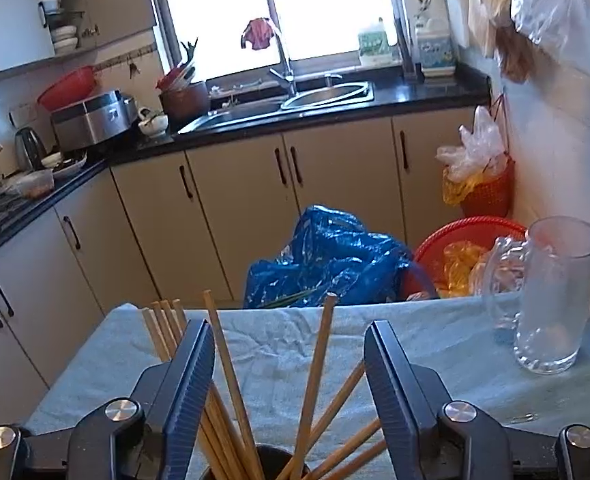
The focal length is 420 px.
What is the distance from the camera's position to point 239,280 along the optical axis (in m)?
1.706

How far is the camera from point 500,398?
1.214 feet

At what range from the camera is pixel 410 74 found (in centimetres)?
159.9

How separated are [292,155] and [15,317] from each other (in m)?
1.043

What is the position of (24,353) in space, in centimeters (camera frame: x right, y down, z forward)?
(-81.6, 35.4, 104.6)

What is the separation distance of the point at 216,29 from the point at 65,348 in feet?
5.107

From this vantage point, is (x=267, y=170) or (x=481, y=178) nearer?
(x=481, y=178)

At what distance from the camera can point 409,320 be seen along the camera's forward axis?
0.511 m

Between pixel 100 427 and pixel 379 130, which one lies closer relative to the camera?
pixel 100 427

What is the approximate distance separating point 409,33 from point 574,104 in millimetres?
1115

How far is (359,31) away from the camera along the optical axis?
1669 millimetres

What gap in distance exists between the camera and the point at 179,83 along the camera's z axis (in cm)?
166.6

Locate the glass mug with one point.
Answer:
(554, 296)

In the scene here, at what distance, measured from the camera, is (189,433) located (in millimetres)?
88

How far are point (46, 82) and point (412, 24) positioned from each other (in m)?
1.783

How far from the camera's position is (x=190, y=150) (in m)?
1.457

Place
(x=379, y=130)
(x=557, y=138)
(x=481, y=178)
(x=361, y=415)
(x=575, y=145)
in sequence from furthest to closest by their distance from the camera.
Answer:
(x=379, y=130) > (x=481, y=178) > (x=557, y=138) > (x=575, y=145) > (x=361, y=415)

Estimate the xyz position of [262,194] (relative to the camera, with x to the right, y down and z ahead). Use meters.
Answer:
(-0.117, -0.160, 1.492)
